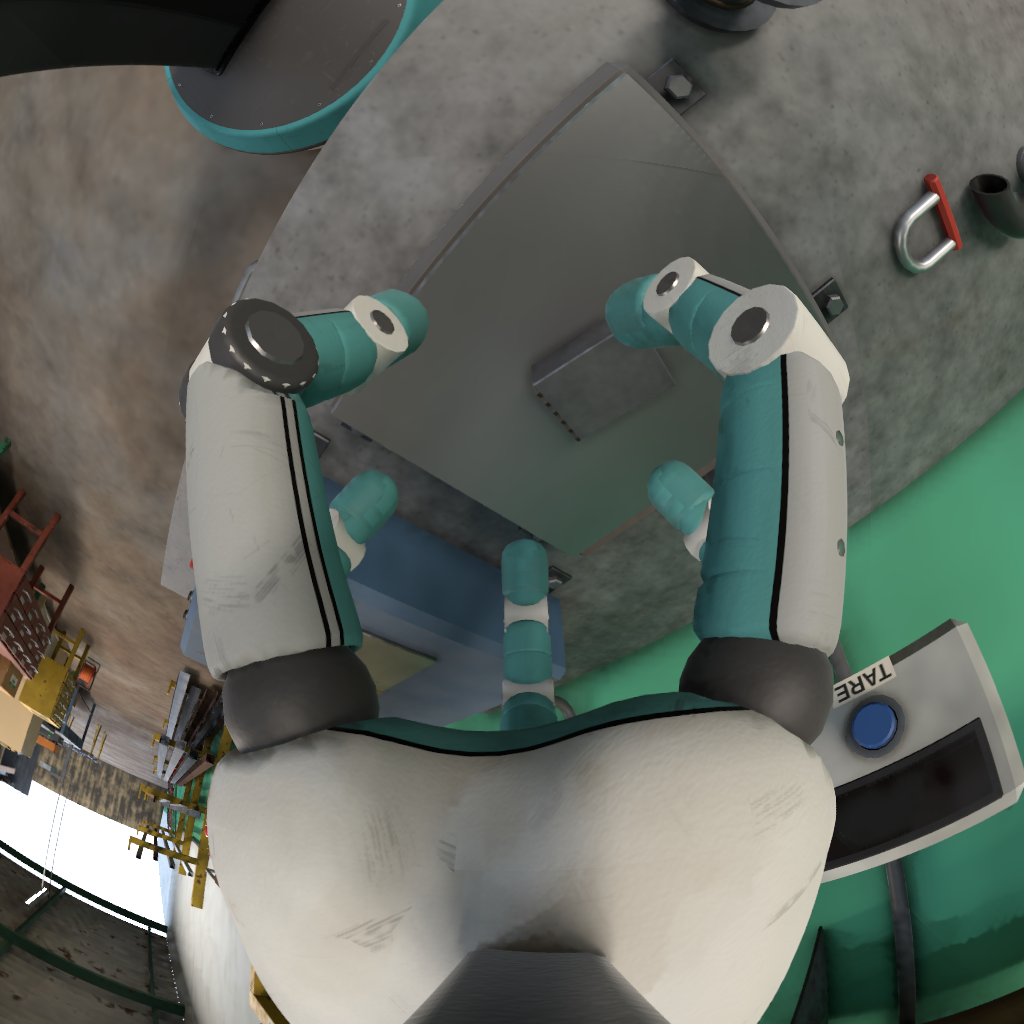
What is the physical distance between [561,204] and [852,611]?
1.685ft

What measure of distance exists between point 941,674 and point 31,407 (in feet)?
8.516

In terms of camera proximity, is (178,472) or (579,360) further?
(178,472)

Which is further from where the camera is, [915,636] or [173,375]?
[173,375]

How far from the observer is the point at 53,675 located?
2.235 meters

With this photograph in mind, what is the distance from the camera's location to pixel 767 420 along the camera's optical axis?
5.0 cm

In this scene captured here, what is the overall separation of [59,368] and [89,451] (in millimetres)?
422

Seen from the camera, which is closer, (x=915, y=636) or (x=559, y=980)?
(x=559, y=980)

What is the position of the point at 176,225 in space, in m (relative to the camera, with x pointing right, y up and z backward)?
(-0.924, 0.789, -0.843)

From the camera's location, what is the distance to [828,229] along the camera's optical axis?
234 mm

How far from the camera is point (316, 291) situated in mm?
281

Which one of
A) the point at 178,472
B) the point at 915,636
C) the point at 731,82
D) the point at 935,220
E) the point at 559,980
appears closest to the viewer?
the point at 559,980

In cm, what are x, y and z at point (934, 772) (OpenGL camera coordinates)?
(20.4, -12.6, -12.6)

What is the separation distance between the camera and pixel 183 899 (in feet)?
9.927

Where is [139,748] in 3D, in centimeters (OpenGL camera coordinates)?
(-887.0, -563.1, -728.6)

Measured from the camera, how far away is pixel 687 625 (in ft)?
2.005

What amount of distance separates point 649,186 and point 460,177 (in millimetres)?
118

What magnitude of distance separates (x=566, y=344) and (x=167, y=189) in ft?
4.364

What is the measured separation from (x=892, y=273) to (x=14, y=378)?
2599 millimetres

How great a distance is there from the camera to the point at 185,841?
359.0 centimetres

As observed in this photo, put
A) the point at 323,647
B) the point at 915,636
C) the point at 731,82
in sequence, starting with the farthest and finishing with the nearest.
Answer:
the point at 915,636 > the point at 731,82 > the point at 323,647

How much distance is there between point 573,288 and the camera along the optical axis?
0.772ft

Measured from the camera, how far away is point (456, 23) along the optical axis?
154mm
